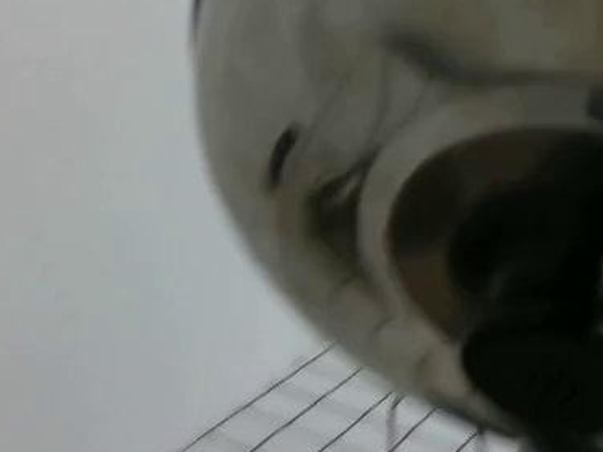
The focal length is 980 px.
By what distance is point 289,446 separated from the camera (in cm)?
75.9

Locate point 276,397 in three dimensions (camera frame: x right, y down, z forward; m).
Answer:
(-0.021, 0.146, 0.825)

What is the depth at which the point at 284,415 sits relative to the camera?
2.620 feet

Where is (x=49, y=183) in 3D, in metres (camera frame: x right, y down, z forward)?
(-0.133, -0.022, 0.514)

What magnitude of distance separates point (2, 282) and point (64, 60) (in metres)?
0.123

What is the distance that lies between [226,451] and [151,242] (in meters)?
0.212

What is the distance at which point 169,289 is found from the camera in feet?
2.120

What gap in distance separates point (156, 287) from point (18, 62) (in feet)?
0.685

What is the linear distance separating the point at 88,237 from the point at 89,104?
81mm

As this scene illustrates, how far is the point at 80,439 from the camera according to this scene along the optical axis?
614 mm

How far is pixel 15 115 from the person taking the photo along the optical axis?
1.565ft

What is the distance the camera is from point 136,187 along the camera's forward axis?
1.904 feet

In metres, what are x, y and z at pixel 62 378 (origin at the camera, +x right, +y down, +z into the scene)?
(-0.144, 0.092, 0.582)

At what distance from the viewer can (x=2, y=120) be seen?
1.546 ft

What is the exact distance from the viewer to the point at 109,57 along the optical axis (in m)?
0.524

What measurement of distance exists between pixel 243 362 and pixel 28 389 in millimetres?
233

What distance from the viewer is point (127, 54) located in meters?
0.536

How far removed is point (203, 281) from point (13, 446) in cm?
17.6
